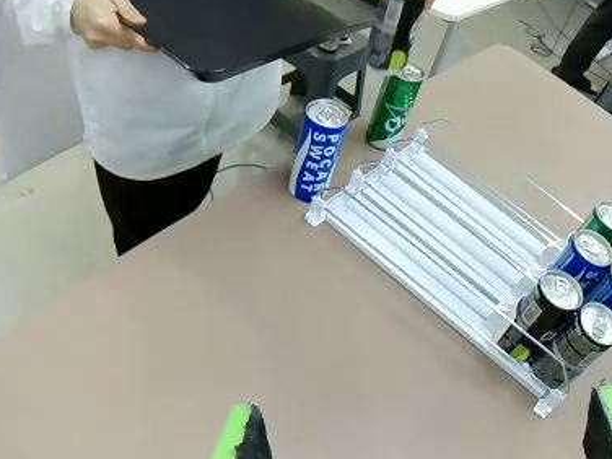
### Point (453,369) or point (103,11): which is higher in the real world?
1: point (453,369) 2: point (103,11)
2

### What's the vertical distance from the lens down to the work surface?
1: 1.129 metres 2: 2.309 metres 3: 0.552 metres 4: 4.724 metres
3

